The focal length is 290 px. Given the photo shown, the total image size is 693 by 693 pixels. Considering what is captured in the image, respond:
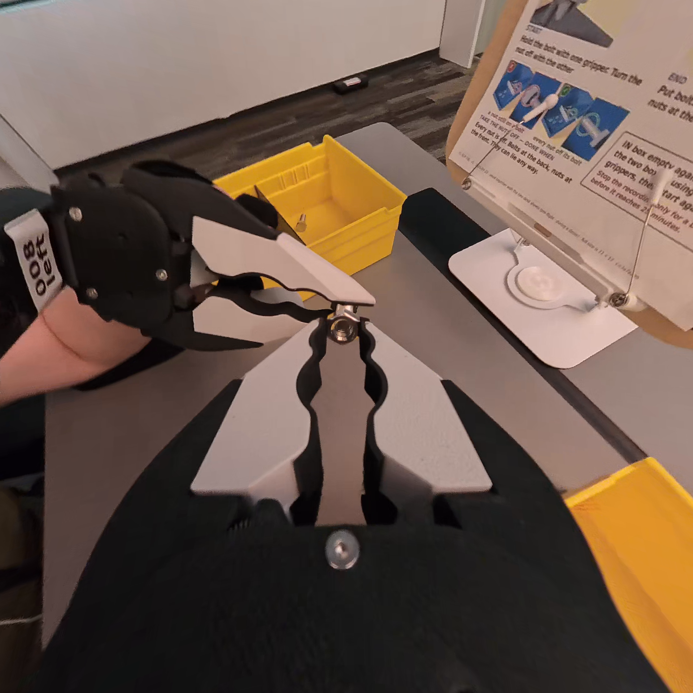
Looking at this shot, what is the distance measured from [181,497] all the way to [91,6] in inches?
114.43

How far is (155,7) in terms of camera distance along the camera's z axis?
5.786 ft

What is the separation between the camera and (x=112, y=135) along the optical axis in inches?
81.70

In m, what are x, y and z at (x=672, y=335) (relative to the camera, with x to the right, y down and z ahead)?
(0.257, -0.008, 0.229)

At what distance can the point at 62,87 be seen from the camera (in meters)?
1.82

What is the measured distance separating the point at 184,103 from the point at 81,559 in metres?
2.87

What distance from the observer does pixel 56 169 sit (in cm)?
210.3

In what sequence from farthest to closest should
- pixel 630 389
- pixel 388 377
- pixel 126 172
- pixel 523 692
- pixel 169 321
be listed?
pixel 630 389
pixel 169 321
pixel 126 172
pixel 388 377
pixel 523 692

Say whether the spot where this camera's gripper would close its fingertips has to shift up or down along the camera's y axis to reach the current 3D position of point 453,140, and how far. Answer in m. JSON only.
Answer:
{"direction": "up", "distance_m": 0.234}

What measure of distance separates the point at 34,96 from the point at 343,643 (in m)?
3.04

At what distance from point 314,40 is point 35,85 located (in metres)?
1.88

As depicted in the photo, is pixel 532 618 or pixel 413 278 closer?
pixel 532 618

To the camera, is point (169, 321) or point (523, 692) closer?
point (523, 692)

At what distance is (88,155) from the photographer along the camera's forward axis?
209.2 cm

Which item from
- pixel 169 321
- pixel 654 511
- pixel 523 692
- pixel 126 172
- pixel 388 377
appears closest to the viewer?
pixel 523 692

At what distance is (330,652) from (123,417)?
439mm

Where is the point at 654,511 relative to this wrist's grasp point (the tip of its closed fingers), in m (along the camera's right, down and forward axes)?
(0.235, 0.138, 0.066)

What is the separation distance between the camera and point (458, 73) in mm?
2518

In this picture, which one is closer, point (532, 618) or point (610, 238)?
point (532, 618)

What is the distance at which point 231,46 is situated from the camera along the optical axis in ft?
6.71

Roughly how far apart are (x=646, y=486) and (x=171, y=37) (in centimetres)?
300.4

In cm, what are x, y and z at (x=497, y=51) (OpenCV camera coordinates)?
(14.9, -29.1, 28.7)

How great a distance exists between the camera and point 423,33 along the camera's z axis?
2.54m

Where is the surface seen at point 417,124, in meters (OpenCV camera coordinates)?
(0.519, -1.626, 2.128)

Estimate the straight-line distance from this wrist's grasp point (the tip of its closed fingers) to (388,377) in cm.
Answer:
6.4

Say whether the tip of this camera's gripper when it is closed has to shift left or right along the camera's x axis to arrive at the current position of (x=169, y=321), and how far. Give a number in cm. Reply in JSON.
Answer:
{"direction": "left", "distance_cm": 10.1}

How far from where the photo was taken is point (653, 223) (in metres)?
0.22
